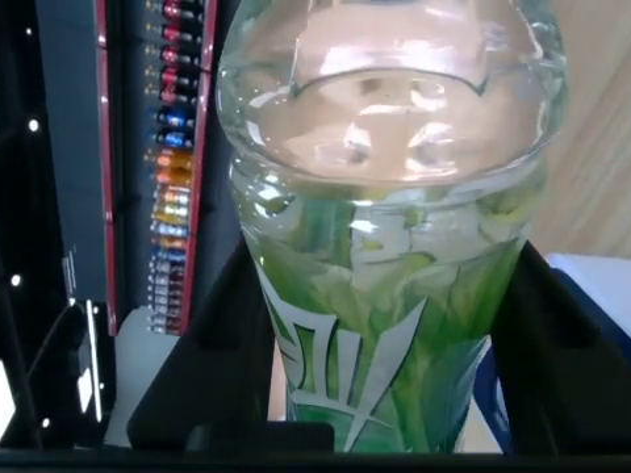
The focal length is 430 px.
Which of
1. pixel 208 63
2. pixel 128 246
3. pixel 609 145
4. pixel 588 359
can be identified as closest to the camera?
pixel 588 359

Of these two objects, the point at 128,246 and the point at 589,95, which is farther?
the point at 128,246

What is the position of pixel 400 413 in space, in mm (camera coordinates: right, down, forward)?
(19, 39, 94)

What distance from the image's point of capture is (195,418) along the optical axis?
71mm

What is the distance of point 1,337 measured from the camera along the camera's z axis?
2.813 m

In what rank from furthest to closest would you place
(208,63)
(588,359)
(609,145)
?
(208,63) > (609,145) > (588,359)

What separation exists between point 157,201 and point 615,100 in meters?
1.754

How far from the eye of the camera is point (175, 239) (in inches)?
74.07

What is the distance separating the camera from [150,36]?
147.9 cm

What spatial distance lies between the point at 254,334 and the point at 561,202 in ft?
0.852

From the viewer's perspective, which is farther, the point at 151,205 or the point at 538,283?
the point at 151,205

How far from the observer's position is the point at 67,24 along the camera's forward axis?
4.759 feet

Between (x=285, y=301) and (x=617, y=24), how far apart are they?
0.922 feet

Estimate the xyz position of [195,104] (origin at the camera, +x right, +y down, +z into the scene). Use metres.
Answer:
(-0.430, -0.477, 1.602)

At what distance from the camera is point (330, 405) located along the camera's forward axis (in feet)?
0.316

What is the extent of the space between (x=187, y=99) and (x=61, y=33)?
42.0 cm

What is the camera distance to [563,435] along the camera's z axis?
0.216 ft

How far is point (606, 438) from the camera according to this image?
61 millimetres

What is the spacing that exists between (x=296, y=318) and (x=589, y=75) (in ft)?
0.900

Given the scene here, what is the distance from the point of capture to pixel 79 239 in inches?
74.08

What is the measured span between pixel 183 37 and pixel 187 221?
0.706 metres

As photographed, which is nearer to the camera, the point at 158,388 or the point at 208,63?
the point at 158,388

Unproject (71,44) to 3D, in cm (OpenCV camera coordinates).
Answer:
(-79.6, -63.3, 148.3)
